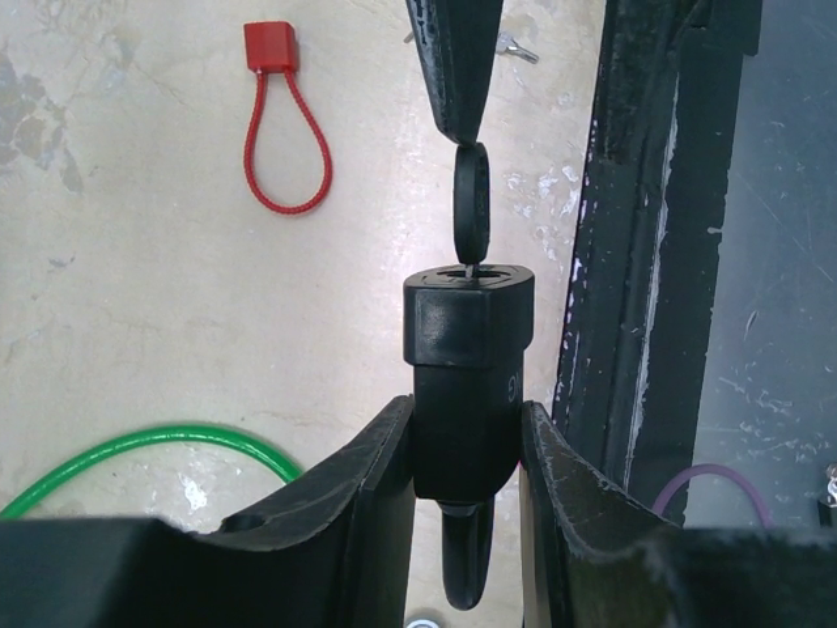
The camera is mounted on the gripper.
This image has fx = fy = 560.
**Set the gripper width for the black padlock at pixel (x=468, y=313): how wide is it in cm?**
2.4

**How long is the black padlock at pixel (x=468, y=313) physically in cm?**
5.3

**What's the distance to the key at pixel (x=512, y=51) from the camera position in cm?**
43.3

